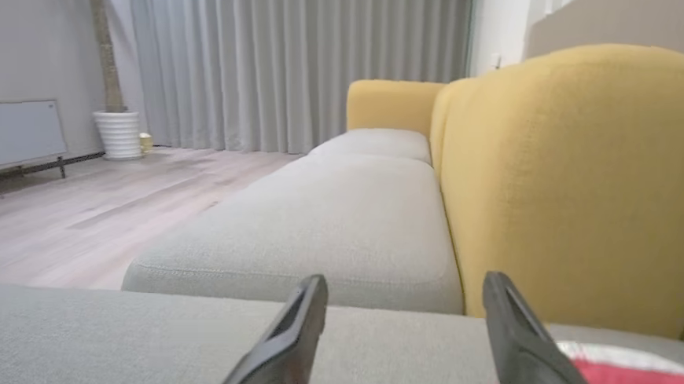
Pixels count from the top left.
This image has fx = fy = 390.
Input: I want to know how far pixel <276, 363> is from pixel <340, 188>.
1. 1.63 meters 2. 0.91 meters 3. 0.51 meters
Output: 2
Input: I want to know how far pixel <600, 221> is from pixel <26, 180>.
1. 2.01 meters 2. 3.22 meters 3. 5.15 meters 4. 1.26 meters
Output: 2
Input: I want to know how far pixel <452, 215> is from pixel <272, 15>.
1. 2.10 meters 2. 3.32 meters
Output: 2
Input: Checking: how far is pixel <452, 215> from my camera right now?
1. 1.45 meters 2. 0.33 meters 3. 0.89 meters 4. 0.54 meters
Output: 3
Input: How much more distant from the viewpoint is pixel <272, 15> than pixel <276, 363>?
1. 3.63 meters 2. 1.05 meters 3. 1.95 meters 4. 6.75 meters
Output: 1
